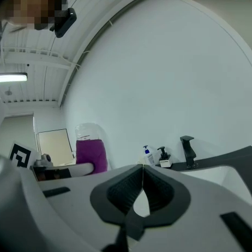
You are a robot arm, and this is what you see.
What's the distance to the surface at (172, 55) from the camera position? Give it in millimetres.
401 mm
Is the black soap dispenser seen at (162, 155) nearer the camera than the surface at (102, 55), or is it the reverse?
The black soap dispenser seen at (162, 155)
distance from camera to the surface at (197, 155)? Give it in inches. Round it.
15 in
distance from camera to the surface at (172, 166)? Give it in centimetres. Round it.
46 cm
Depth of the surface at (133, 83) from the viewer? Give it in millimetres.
640 mm
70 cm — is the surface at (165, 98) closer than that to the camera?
Yes
